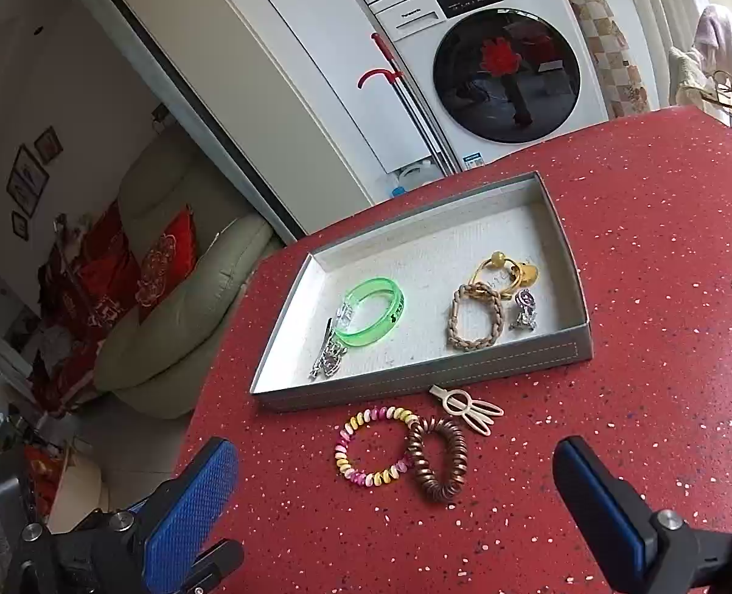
Depth-wise, the spot at pixel (341, 151) exceeds the spot at pixel (495, 385) by 812 mm.
Looking through the camera, the spot at pixel (495, 519) is about 178 mm away.
The camera is separated from the spot at pixel (341, 92) by 1189 mm.
The spot at pixel (502, 400) and the spot at pixel (459, 101) sit about 1172 mm from each other.
